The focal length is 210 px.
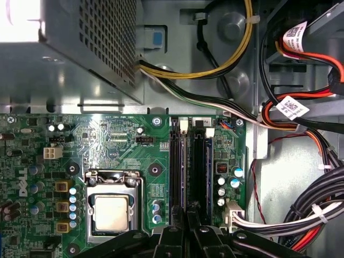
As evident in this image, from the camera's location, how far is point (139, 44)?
0.572ft

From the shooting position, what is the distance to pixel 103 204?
0.18 m

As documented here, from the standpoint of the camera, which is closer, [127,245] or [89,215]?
[127,245]

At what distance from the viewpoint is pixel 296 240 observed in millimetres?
140

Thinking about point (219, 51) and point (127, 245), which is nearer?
point (127, 245)

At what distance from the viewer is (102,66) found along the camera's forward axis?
8.8 cm

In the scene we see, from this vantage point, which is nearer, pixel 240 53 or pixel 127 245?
pixel 127 245

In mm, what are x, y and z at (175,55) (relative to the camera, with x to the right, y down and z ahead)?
(3, -70, 198)

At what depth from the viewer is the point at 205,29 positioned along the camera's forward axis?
0.20 meters

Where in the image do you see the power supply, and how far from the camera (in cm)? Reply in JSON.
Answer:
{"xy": [65, 32], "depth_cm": 5.8}

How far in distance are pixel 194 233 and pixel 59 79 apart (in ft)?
0.31

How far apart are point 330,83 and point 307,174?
117mm

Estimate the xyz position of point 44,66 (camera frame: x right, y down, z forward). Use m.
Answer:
(-0.042, -0.021, 0.069)

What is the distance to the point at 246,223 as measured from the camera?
15.6cm

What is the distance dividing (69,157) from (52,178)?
0.03 meters

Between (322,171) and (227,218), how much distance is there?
0.365ft

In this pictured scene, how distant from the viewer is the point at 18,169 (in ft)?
0.63

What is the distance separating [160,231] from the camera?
0.11 m
